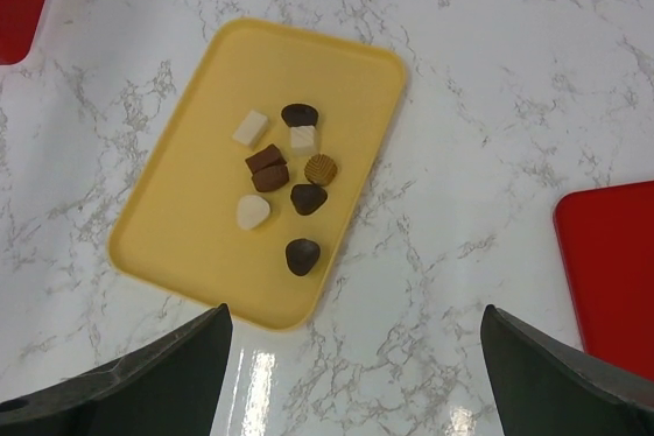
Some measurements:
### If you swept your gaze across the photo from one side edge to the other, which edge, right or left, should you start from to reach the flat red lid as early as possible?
Right

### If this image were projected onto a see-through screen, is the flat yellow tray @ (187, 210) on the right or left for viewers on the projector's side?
Left

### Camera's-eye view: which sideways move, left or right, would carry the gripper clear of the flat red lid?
Left

